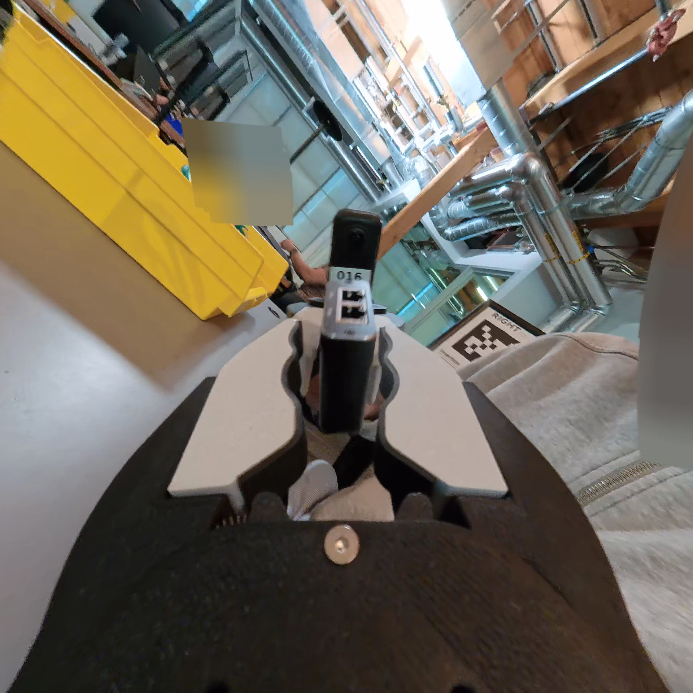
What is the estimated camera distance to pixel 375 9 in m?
3.39

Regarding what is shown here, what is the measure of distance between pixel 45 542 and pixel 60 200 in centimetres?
32.4

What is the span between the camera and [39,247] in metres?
0.21

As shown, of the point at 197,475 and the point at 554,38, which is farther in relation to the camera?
the point at 554,38

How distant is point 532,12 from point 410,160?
172.6cm

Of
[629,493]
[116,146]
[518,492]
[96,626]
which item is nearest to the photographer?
[96,626]

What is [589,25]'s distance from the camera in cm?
205.1

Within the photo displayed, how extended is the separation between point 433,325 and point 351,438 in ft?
14.35

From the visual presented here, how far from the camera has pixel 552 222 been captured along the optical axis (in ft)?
7.74

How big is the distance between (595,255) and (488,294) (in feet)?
5.00

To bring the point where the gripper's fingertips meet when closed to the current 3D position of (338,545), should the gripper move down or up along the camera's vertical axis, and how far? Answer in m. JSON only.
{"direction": "down", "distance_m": 0.045}

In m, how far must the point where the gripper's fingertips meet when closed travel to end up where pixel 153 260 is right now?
0.27

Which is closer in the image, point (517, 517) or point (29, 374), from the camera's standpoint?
point (517, 517)

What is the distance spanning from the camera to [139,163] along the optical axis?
10.88 inches

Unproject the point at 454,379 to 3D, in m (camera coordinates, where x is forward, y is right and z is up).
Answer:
(0.092, 0.034, -0.010)

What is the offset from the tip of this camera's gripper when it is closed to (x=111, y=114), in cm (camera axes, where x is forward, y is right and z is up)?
(12.0, -21.2, 20.2)

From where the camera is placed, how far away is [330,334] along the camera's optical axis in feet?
0.38

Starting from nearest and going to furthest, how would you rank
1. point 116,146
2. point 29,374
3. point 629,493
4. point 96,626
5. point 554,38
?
1. point 96,626
2. point 29,374
3. point 629,493
4. point 116,146
5. point 554,38

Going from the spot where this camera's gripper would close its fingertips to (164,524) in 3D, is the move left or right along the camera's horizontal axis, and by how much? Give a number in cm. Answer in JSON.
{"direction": "left", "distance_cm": 3.4}

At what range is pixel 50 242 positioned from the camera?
0.22 m

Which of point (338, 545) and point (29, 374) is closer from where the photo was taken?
point (338, 545)

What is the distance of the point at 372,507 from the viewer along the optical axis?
0.26 m

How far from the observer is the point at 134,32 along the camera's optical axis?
391.1 cm

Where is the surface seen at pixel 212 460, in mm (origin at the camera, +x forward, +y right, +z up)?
(68, -32, -27)

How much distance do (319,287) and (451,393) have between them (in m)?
2.08

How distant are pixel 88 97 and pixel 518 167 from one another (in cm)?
273.9

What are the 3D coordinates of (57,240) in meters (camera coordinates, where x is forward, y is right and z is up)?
(0.233, -0.232, 0.085)
